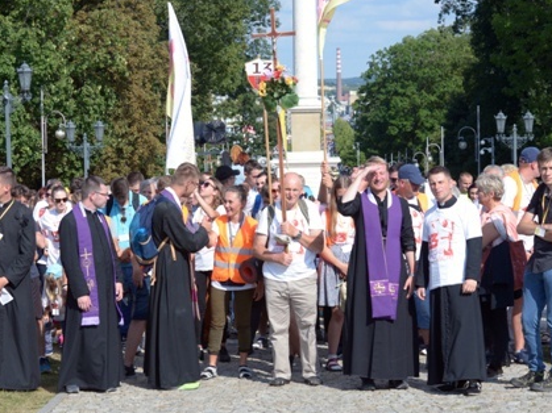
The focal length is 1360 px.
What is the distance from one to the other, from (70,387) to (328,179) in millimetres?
3321

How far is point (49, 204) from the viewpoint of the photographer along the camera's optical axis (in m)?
14.6

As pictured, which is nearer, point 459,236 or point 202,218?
point 459,236

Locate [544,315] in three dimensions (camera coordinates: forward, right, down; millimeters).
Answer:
(17489, 3425, 1387)

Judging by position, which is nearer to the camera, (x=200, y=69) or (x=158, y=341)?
(x=158, y=341)

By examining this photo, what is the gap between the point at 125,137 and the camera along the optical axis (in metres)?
47.6

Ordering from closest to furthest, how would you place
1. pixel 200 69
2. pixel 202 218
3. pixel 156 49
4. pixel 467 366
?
pixel 467 366, pixel 202 218, pixel 156 49, pixel 200 69

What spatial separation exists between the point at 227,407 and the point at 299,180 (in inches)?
92.5

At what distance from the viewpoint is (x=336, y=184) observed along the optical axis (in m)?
12.9

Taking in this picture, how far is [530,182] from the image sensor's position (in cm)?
1340

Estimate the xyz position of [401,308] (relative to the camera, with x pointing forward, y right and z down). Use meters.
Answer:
(11.55, 1.06, 0.86)

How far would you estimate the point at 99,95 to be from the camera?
1698 inches

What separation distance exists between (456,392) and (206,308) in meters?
3.15

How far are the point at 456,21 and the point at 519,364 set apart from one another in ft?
149

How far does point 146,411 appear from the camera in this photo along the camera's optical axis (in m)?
10.5

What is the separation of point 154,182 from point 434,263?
488 cm

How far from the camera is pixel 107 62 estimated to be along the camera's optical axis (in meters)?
43.2

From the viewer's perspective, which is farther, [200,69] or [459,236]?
[200,69]

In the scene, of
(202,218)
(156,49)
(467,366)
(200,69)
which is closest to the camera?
(467,366)

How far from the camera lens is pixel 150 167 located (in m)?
51.6

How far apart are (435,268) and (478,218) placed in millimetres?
551

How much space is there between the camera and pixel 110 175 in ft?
160

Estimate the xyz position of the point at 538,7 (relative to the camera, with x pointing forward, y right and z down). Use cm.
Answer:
(4576, 870, -662)
